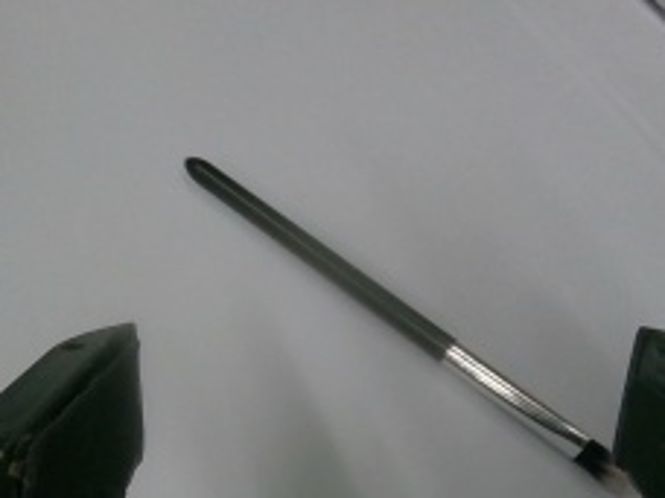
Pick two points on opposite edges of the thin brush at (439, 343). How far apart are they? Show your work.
Physical span ≈ 15.3 cm
Edges: (190, 158), (623, 480)
Span in pixels = √((623 − 190)² + (480 − 158)²) = 540 px
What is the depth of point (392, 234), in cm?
18.9
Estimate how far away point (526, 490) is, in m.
0.16
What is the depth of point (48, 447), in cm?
6.9
